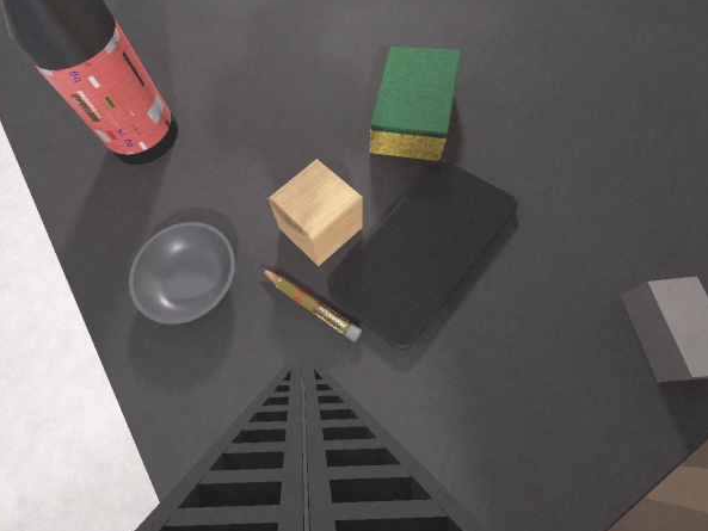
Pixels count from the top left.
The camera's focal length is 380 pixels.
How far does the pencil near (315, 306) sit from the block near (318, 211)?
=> About 66 mm.
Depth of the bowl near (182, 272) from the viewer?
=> About 279 mm.
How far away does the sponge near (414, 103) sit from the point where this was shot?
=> About 303 mm.
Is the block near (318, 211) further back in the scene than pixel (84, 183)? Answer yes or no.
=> No.
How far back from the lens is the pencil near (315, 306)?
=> About 264 mm.
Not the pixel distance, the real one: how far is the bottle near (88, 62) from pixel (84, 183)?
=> About 125 mm.
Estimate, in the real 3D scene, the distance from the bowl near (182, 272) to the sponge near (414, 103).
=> About 225 mm.
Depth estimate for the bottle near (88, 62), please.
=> About 235 mm.
